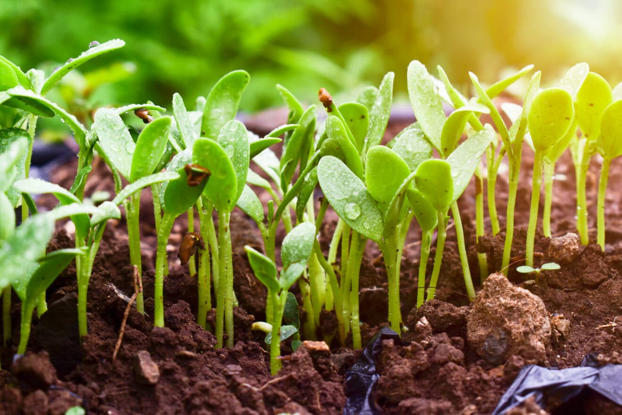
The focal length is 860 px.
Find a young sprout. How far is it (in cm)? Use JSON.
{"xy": [544, 138], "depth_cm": 28.4}
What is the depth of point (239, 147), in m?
0.276
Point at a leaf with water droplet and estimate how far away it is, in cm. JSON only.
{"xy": [425, 103], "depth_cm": 29.9}
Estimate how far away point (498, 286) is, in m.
0.280
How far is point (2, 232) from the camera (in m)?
0.241
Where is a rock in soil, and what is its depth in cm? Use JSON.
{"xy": [508, 323], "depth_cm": 27.4}
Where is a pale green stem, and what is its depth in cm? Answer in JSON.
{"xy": [534, 208], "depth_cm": 30.0}
